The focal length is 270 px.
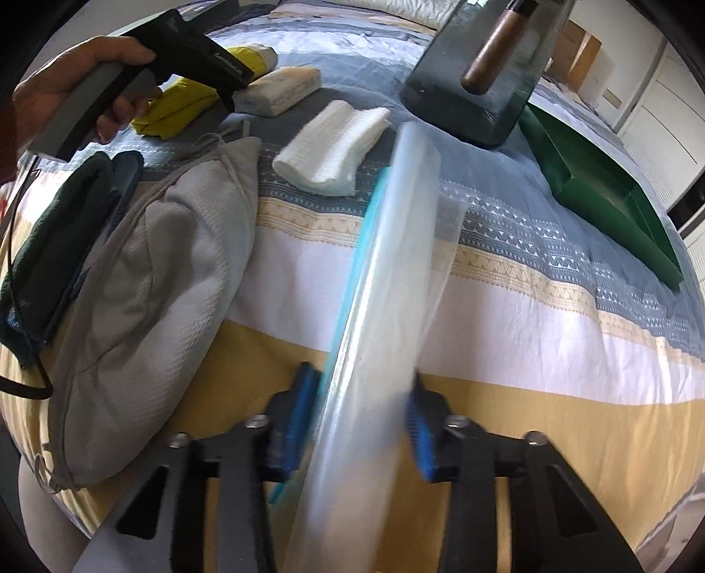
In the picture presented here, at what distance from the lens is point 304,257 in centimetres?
17.6

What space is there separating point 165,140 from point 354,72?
35.2 cm

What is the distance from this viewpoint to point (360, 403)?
0.10m

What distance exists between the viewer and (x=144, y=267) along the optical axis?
0.439ft

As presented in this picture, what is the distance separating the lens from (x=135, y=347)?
12.1cm

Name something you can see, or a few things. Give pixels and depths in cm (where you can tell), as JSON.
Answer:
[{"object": "clear plastic zip bag", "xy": [387, 273]}, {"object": "grey fabric pouch", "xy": [146, 299], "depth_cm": 13.2}, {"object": "dark clear container", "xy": [476, 88]}, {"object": "dark cloth", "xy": [57, 238]}, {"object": "green tray", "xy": [608, 193]}, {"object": "folded white cloth", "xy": [335, 150], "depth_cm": 19.3}]

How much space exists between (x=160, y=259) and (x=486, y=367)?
0.721 ft

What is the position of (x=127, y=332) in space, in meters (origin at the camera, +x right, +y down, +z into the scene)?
(-0.138, 0.019, 0.119)

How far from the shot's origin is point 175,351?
0.391 feet

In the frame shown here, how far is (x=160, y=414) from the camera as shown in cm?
10.7

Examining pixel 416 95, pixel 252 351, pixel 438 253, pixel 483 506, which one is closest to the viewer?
pixel 483 506

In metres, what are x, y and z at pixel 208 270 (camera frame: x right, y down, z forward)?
(-0.087, -0.018, 0.142)

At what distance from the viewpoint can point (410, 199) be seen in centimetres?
13.4

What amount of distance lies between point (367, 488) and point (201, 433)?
9.7cm

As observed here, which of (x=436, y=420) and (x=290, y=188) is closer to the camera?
(x=436, y=420)

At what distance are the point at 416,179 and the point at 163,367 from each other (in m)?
0.17

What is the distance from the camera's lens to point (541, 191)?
269 mm

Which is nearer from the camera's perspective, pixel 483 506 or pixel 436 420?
pixel 483 506
